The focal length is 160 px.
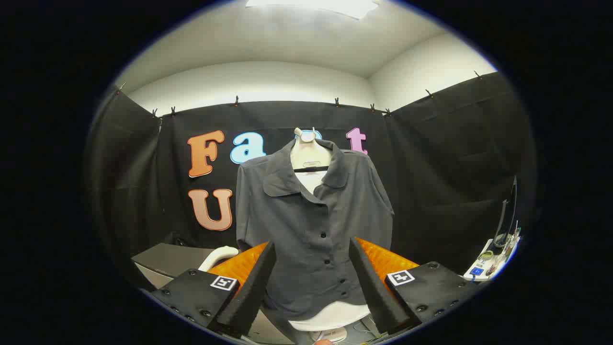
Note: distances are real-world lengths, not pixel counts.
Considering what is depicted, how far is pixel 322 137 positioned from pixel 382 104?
1.40 m

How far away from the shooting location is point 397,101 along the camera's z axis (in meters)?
1.58

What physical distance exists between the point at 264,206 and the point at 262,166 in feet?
0.44

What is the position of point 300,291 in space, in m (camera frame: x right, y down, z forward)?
(-0.031, 0.377, 0.345)

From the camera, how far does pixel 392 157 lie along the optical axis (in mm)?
1417

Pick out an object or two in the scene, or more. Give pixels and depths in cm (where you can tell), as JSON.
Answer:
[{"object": "pale mannequin torso", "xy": [311, 156], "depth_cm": 46.5}, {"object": "white curved handle", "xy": [218, 257]}, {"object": "dark grey button-up shirt", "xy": [311, 215], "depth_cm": 40.8}]

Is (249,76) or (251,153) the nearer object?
(251,153)

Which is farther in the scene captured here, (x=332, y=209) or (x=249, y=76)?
(x=249, y=76)

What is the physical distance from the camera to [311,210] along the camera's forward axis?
410 millimetres

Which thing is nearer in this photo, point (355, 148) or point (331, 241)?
point (331, 241)

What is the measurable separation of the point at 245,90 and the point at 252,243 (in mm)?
1518

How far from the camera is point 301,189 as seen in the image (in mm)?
411

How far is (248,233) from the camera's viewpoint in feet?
1.10

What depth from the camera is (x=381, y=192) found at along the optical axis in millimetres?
448

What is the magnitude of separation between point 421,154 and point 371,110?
2.402 feet

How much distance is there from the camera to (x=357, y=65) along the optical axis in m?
1.62

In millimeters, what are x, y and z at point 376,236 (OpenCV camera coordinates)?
(204, 203, 423)

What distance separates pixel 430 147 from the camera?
1045mm
